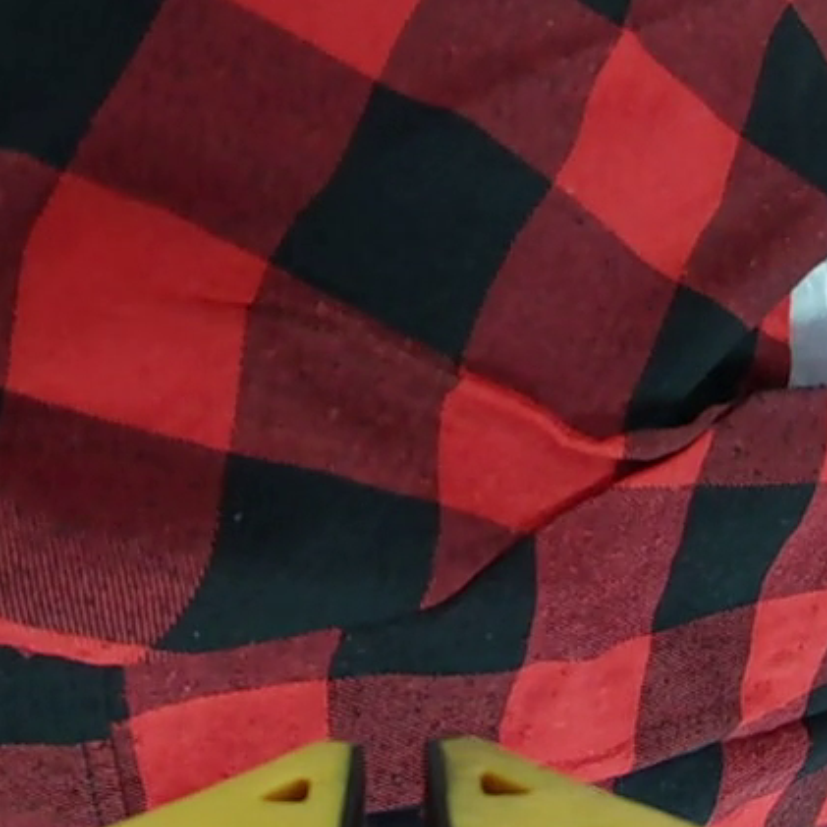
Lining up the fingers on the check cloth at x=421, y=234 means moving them 2 millimeters right and 38 millimeters up.
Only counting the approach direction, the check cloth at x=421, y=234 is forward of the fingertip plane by 80 millimeters.
